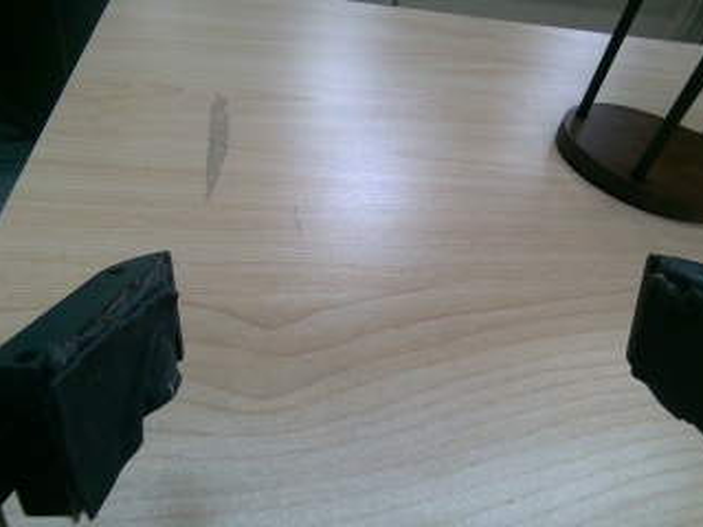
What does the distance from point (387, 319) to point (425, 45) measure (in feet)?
0.932

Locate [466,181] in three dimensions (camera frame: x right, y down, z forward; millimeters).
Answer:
(57, -41, 236)

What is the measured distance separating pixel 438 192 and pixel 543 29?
13.37 inches

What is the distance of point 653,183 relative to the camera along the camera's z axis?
241mm

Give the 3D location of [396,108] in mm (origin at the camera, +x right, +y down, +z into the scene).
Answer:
(27, -91, 280)

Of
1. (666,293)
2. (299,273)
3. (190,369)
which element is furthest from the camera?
(299,273)

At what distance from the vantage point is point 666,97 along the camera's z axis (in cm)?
37.4

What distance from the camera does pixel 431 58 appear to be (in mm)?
351

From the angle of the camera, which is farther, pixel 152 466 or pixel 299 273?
pixel 299 273

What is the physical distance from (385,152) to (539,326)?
0.118 meters

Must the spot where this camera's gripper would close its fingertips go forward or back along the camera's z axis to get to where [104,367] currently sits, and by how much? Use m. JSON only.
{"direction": "back", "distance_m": 0.047}

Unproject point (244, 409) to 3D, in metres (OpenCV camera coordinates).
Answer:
(-0.029, 0.040, 0.132)

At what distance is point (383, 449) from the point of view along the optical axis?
0.426 ft

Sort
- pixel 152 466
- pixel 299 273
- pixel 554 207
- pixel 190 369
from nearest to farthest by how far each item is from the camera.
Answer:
pixel 152 466, pixel 190 369, pixel 299 273, pixel 554 207

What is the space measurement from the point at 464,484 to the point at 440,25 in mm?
395

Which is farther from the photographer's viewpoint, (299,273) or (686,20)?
(686,20)

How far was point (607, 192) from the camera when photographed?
24.8 cm

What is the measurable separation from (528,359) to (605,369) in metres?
0.028

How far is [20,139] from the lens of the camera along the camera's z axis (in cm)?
121.9

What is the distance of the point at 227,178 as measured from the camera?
0.206 meters

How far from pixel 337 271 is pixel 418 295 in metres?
0.031

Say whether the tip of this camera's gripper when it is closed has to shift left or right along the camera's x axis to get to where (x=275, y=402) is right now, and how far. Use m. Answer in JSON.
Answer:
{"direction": "left", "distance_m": 0.032}

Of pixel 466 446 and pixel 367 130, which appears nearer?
pixel 466 446

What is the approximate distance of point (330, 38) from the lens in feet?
1.139

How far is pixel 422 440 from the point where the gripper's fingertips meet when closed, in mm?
48

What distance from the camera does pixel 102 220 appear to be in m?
0.176

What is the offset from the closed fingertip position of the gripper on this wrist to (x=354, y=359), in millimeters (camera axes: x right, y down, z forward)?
(-10, 23, 37)
